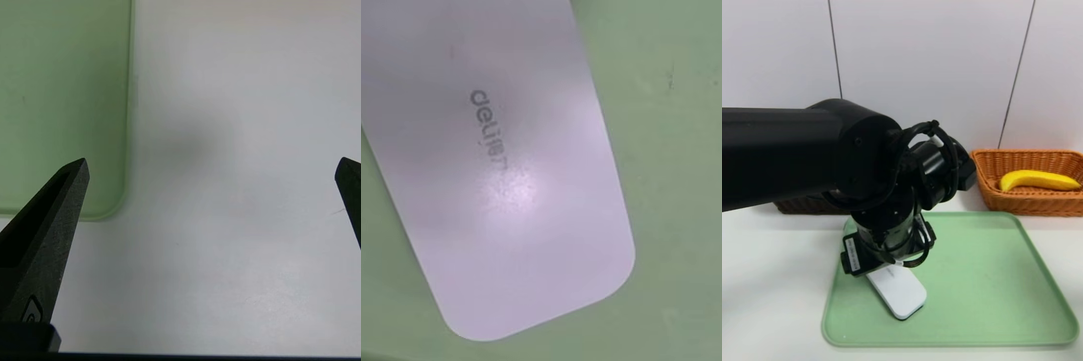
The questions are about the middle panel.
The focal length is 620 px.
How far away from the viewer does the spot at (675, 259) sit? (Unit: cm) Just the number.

22.4

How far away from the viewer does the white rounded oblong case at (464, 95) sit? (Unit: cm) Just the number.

15.7

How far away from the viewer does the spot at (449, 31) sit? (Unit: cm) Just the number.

15.4

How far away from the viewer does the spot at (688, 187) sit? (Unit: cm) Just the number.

21.7

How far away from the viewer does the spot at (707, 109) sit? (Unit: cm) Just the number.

21.1

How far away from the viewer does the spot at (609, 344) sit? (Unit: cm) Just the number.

22.6

